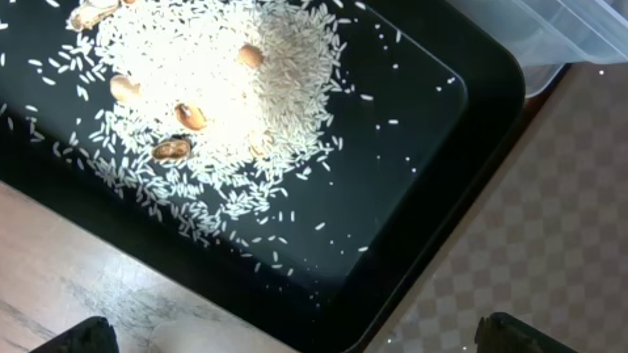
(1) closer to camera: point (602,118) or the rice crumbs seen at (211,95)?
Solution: the rice crumbs seen at (211,95)
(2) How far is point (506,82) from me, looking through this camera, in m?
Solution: 0.225 meters
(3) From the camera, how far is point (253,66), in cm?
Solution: 23.2 centimeters
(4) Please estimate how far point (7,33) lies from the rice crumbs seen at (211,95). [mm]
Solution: 112 millimeters
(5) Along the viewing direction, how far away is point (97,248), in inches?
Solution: 9.5 inches
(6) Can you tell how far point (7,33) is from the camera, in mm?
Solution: 218 millimeters
